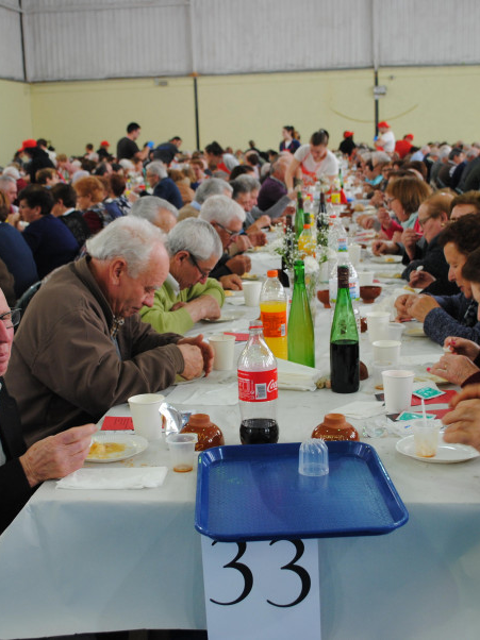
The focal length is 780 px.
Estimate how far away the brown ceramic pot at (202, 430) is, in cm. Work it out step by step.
Opposite edges: (191, 414), (217, 446)
Physical span ≈ 9.7 cm
Span in pixels = √((217 - 191)² + (446 - 414)²) = 41 px
Depth = focal length × physical span / span in pixels = 780 × 9.7 / 41 = 184.5 cm
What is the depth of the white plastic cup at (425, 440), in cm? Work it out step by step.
Opposite edges: (426, 417), (426, 457)
Physical span ≈ 8.7 cm
Span in pixels = 457 - 417 = 40 px
Depth = focal length × physical span / span in pixels = 780 × 8.7 / 40 = 169.6 cm
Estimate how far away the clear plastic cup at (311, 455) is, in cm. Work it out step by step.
Opposite edges: (313, 438), (313, 476)
Physical span ≈ 8.0 cm
Span in pixels = 476 - 438 = 38 px
Depth = focal length × physical span / span in pixels = 780 × 8.0 / 38 = 164.2 cm
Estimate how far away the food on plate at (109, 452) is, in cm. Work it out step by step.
Opposite edges: (89, 449), (126, 448)
Physical span ≈ 8.4 cm
Span in pixels = √((126 - 89)² + (449 - 448)²) = 37 px
Depth = focal length × physical span / span in pixels = 780 × 8.4 / 37 = 177.1 cm
